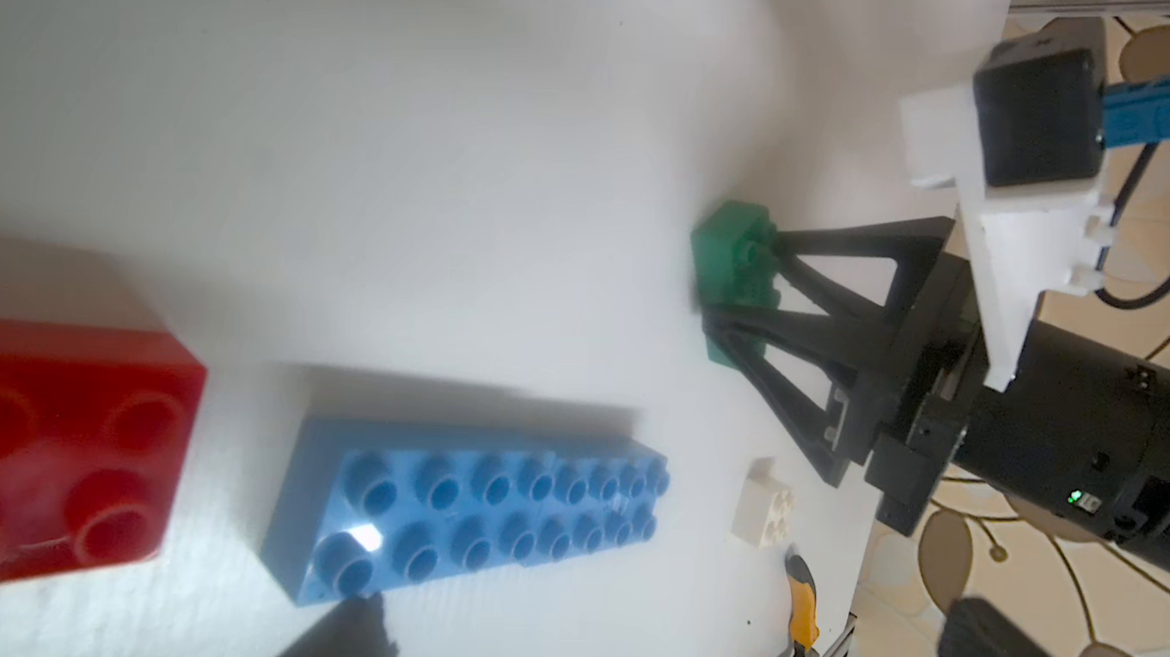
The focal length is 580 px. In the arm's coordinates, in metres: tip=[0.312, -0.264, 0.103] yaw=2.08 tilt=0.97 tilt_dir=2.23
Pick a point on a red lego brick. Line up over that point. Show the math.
Red lego brick: pixel (18, 429)
Where the gripper would land: (430, 478)
Error right in the picture ≈ -0.054 m
Error up in the picture ≈ 0.039 m
Picture right, in the arm's axes = (cos(yaw), sin(yaw)) = (cos(2.08), sin(2.08)) = (-0.487, 0.873)
Picture up, in the arm's axes = (-sin(yaw), cos(yaw)) = (-0.873, -0.487)
Move = error right × picture right + error up × picture up = -0.054 × (-0.487, 0.873) + 0.039 × (-0.873, -0.487) = (-0.008, -0.066) m
Goal = tip + move = (0.312, -0.264) + (-0.008, -0.066) = (0.304, -0.330) m
Length of the move = √((-0.008)² + (-0.066)²) = 0.066 m
Already lined up (within 0.02 m)? 0.066 ≥ 0.02, so no
